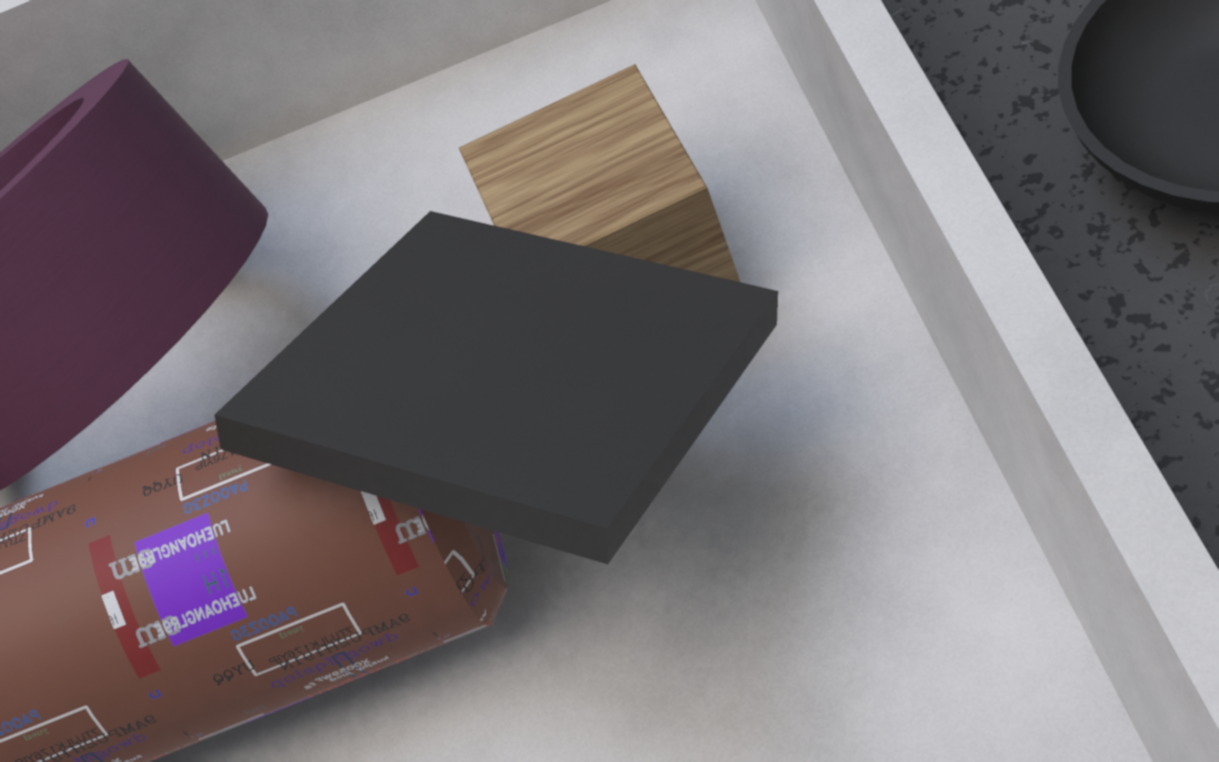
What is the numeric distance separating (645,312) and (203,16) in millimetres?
179

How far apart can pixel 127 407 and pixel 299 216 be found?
0.070m

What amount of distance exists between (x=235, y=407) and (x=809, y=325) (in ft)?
0.473

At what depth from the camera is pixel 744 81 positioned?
1.613 ft

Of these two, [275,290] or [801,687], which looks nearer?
[801,687]

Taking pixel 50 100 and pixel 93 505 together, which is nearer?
pixel 93 505

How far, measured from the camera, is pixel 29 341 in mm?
402

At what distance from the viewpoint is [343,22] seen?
506 millimetres

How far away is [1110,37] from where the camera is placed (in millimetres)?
451

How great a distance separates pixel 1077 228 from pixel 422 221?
0.500ft

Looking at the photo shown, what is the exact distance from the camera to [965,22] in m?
0.487

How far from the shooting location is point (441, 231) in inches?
16.11

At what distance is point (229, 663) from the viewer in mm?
376

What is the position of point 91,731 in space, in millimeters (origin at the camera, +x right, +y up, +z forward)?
(-105, -71, 379)

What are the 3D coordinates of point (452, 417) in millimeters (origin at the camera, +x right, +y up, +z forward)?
(-30, -7, 354)

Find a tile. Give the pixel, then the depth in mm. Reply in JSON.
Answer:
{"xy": [506, 382], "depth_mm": 363}

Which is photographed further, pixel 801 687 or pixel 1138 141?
pixel 1138 141

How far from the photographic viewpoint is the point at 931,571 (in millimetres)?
392
